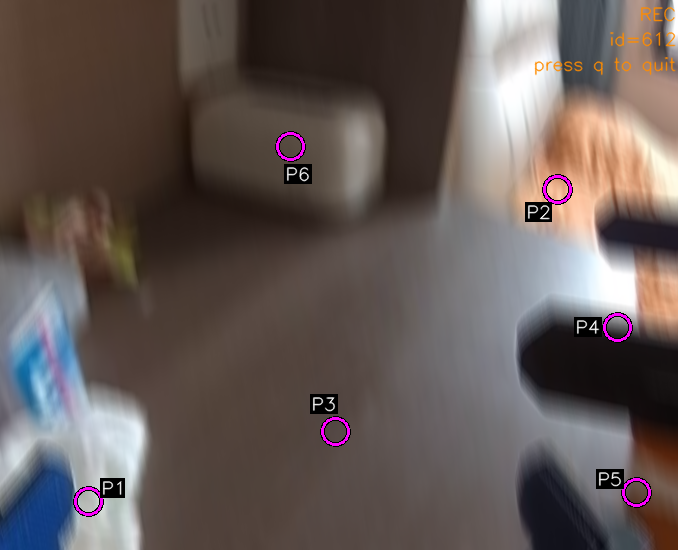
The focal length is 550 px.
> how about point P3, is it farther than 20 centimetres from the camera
yes
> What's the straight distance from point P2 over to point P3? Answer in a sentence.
In the real scene, point P2 and point P3 are separated by 124.3 centimetres, point to point.
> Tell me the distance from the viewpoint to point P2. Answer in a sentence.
From where the picture was taken, point P2 is about 134.2 centimetres away.
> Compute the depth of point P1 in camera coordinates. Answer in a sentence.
The distance between the lens and point P1 is 19.3 centimetres.
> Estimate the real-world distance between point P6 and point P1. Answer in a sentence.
The actual distance between point P6 and point P1 is close to 34.1 centimetres.
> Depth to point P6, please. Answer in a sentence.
The camera's distance to point P6 comes out to 45.9 centimetres.
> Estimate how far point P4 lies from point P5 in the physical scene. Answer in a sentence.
The straight-line distance between point P5 and point P4 is 88.0 centimetres.
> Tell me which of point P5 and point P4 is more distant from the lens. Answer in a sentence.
Of point P5 and point P4, the one sitting further away is point P5.
